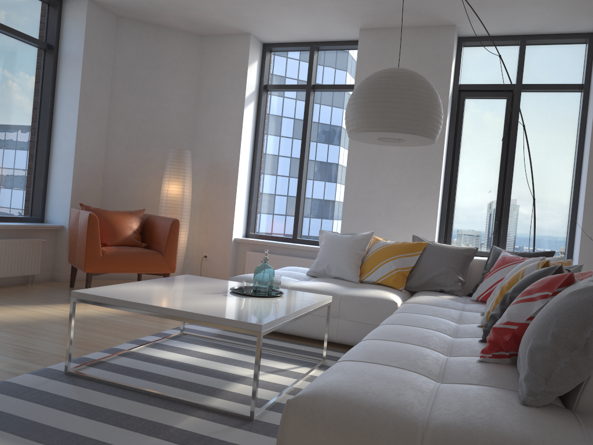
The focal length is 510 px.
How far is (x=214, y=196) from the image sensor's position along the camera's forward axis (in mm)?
6130

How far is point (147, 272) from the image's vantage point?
4.89m

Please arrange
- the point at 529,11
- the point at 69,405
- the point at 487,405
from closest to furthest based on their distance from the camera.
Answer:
the point at 487,405 < the point at 69,405 < the point at 529,11

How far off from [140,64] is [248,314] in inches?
175

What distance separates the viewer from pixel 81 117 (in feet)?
17.9

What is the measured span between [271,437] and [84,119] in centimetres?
447

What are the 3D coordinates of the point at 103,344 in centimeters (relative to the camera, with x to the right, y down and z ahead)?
(-124, 78, 330)

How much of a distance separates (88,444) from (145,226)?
3.64 meters

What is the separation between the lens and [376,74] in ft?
10.0

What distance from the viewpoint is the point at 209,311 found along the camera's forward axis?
2464 mm

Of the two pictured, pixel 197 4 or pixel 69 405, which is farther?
pixel 197 4

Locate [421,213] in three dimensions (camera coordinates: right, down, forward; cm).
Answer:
(129, -9, 528)

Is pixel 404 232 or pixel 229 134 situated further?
pixel 229 134

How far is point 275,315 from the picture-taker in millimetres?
2514

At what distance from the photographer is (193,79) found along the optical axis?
621 centimetres

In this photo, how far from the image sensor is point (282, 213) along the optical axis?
6321 millimetres

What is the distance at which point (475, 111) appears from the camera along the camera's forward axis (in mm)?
5553

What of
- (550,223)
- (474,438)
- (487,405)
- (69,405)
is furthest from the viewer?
(550,223)

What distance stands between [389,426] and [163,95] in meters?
5.42

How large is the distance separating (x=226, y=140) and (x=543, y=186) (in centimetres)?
353

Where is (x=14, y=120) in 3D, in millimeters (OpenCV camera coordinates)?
(-2878, -1044, 5246)

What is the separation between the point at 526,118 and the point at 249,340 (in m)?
3.75

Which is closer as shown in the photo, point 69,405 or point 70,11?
point 69,405
